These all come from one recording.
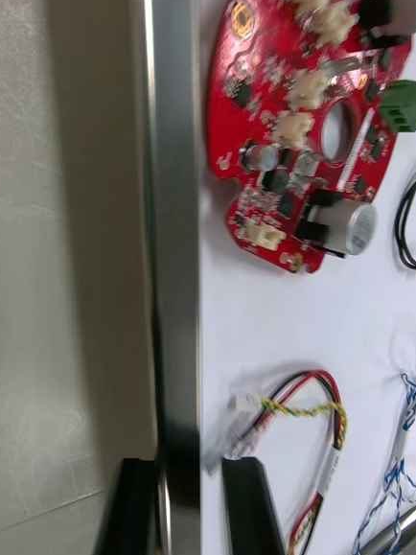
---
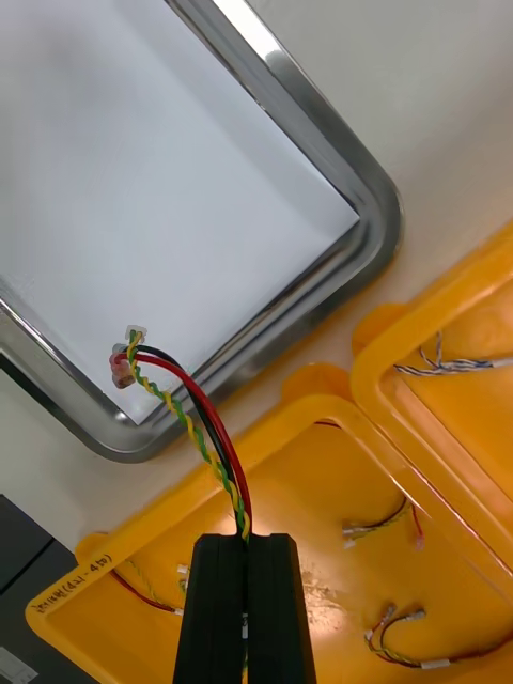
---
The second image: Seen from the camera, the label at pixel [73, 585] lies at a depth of 296 millimetres.
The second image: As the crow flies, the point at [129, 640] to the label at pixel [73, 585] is 105 millimetres.
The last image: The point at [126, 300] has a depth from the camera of 286 millimetres.
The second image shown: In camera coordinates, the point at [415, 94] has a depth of 229 millimetres.
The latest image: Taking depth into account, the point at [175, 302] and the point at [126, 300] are 34 millimetres apart.
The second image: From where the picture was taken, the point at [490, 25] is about 214 millimetres away.
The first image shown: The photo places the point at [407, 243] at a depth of 174 millimetres.
